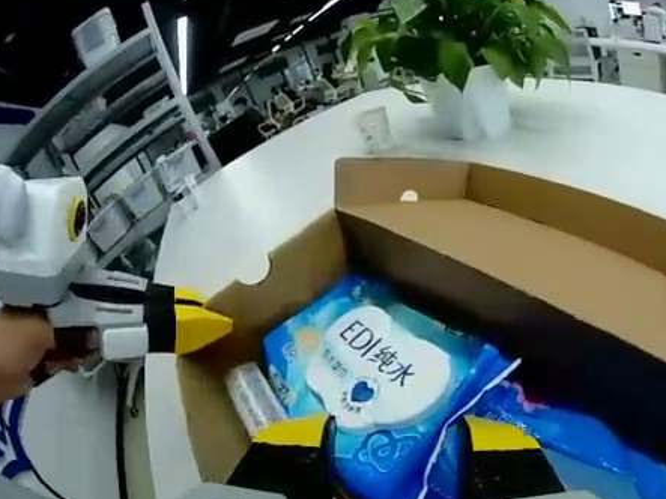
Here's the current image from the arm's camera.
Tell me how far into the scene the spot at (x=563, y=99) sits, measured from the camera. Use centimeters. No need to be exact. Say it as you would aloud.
fifty-three centimetres
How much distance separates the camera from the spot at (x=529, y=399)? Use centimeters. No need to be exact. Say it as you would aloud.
ten centimetres
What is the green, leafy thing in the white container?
It is a potted plant.
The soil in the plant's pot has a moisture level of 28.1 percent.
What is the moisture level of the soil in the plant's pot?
The soil's moisture level is 28.1 percent.
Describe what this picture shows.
Yellow-tipped grippers are at an open box holding blue printed packages on a white table, with a plant and a cup behind it and shelves and office chairs in the background.
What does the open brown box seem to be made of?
It seems to be made of cardboard.
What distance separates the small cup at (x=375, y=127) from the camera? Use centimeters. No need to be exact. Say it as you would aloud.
fifty-seven centimetres
